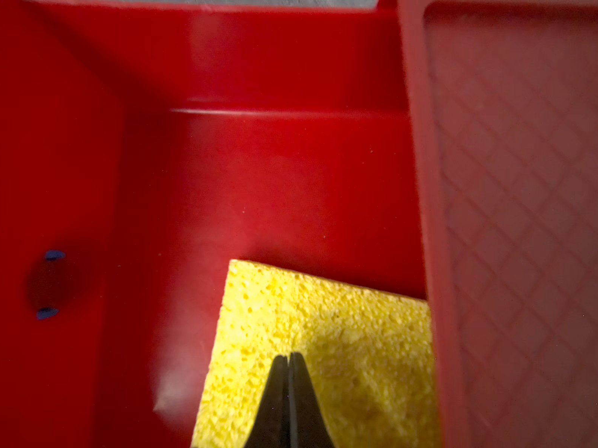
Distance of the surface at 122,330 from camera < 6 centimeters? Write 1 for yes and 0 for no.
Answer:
0
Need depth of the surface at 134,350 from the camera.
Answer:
~11.7 centimeters.
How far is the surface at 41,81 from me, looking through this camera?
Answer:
~9.2 centimeters.
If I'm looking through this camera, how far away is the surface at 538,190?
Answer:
~7.6 centimeters.
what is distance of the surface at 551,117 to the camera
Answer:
~8.0 centimeters.
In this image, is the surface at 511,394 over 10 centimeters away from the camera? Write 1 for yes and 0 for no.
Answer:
0
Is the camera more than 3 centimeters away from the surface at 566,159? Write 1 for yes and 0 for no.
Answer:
1
